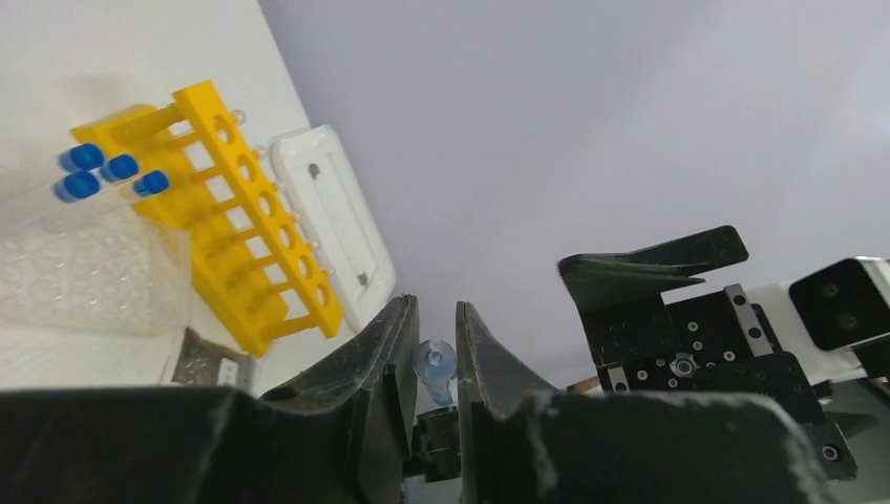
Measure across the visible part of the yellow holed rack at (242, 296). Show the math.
Real span ≈ 23.1 cm
Edges: (139, 105), (315, 326)
Span in pixels = √((315 − 139)² + (326 − 105)²) = 283 px
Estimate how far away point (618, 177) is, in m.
0.774
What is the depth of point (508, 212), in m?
0.803
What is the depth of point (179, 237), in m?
0.342
